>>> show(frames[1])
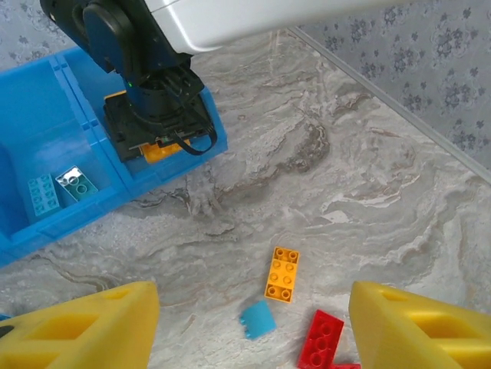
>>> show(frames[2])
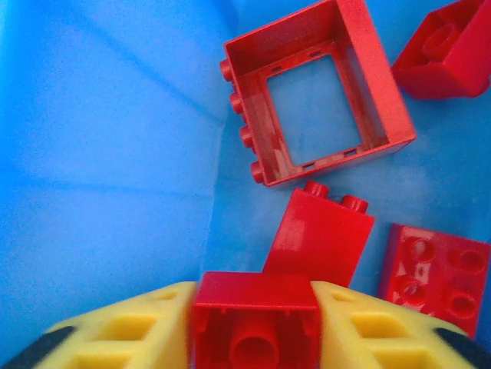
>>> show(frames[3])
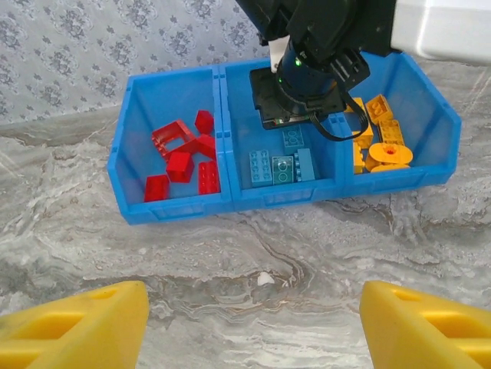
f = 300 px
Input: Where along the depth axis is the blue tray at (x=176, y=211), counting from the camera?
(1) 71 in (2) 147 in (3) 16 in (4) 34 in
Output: (3)
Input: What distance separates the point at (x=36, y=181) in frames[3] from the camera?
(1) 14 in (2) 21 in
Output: (2)
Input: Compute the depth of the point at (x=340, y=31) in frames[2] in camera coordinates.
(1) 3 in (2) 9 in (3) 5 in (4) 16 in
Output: (3)
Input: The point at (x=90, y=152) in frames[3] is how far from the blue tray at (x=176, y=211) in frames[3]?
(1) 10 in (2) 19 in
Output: (1)
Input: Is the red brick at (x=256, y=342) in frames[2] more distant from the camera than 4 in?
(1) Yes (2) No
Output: (2)
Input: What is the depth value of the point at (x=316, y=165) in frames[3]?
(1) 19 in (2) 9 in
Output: (1)
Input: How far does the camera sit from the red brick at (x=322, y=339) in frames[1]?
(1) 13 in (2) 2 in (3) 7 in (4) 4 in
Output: (1)
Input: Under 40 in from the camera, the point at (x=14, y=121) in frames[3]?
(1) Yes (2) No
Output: (1)
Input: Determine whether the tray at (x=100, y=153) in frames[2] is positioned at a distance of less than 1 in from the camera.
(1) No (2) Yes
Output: (1)
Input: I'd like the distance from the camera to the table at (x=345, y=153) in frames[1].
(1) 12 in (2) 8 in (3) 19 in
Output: (3)
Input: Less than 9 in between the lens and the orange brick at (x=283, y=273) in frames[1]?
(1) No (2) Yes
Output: (1)
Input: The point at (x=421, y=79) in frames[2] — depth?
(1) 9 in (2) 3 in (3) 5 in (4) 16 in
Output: (3)
